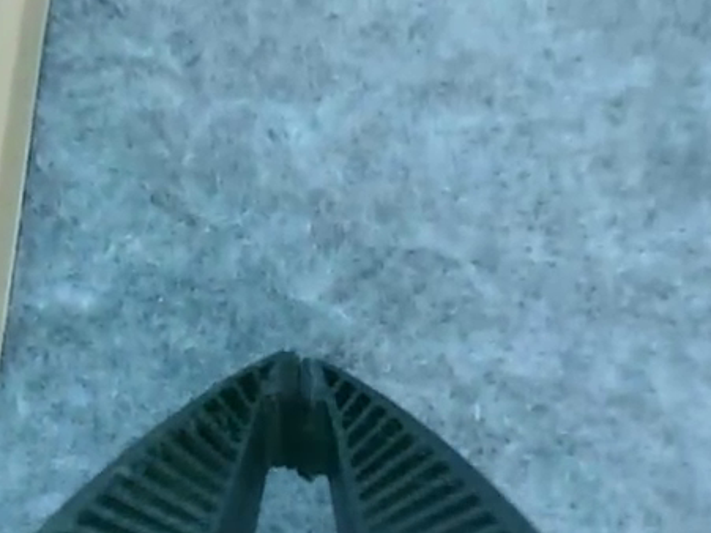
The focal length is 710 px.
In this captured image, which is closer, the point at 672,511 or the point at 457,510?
the point at 457,510

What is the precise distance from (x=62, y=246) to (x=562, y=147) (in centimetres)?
10.2

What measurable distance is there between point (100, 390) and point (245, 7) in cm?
8.4

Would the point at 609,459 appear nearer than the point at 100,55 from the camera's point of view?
Yes

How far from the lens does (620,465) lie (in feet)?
0.421

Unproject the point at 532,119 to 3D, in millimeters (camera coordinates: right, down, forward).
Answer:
(34, -28, 136)

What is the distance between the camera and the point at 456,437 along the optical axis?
13.2 cm

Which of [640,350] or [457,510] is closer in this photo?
[457,510]

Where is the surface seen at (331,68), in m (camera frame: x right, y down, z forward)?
(-0.005, -0.040, 0.142)

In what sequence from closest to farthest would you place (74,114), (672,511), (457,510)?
1. (457,510)
2. (672,511)
3. (74,114)

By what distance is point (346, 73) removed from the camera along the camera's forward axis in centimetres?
14.2

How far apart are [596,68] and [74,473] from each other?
0.420 ft

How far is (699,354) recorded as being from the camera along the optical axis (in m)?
0.129

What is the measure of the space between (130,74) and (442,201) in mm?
71

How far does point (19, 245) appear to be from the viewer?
0.147 metres

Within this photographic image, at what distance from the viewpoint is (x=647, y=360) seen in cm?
13.0

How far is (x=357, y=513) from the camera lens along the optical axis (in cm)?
9.1

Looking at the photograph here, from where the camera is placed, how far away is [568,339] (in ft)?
0.431

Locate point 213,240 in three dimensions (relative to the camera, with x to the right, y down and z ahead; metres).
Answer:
(-0.028, -0.005, 0.142)

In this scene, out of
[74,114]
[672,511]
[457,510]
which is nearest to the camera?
[457,510]

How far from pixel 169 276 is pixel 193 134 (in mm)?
30

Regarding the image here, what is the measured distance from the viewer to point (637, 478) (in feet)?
0.419
